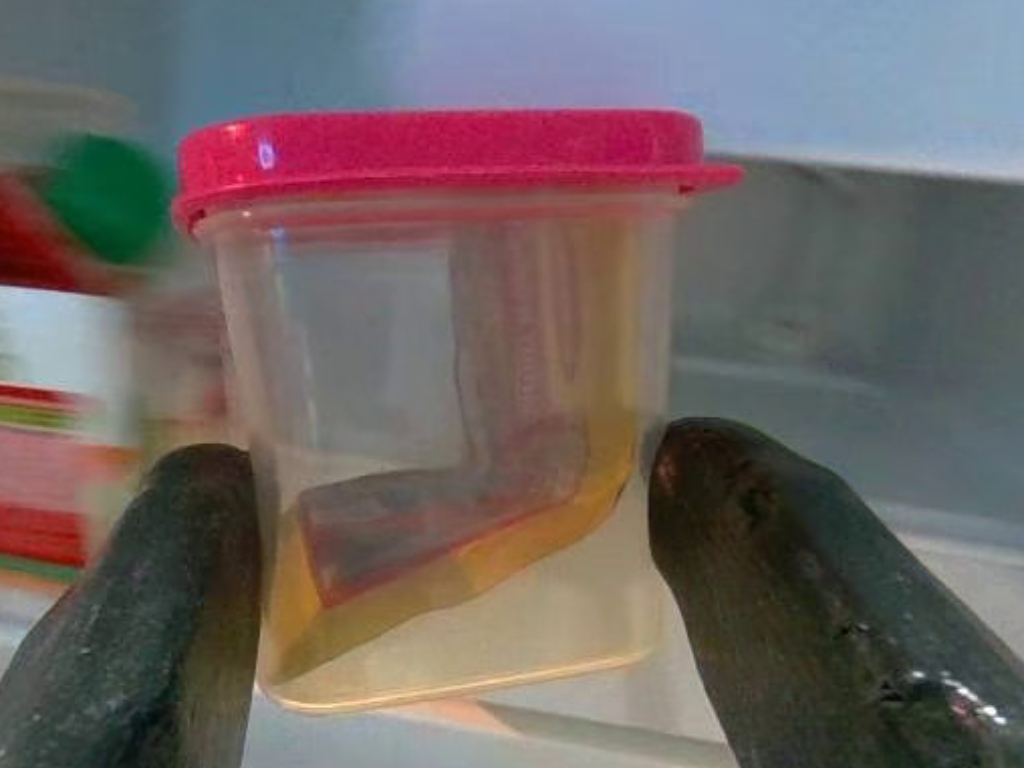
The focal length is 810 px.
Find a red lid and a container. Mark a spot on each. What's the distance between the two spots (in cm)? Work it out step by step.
Red lid: pixel (242, 160), depth: about 8.1 cm
Container: pixel (444, 281), depth: about 8.9 cm
Offset across the image: about 2.3 cm
Depth offset = 8.9 - 8.1 = 0.8 cm
Straight-line distance = sqrt(offset across the image^2 + depth offset^2) = sqrt(2.3^2 + 0.8^2) = 2.4 cm
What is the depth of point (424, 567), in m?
0.102
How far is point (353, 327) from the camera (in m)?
0.091
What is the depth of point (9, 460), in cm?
16.3
